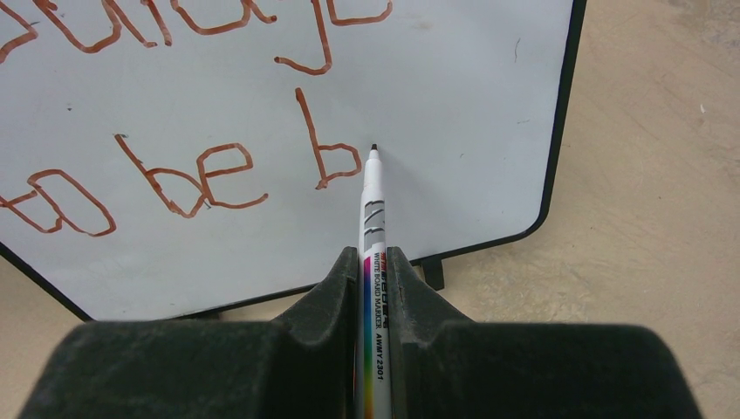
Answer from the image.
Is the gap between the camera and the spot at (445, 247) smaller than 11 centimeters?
no

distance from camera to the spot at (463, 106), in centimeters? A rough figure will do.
around 17 centimeters

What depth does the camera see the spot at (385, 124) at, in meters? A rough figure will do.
around 0.17 meters

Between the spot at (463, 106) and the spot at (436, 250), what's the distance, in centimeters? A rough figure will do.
around 9 centimeters

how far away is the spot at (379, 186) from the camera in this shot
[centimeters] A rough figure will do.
around 16 centimeters

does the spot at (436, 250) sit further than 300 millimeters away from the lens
no

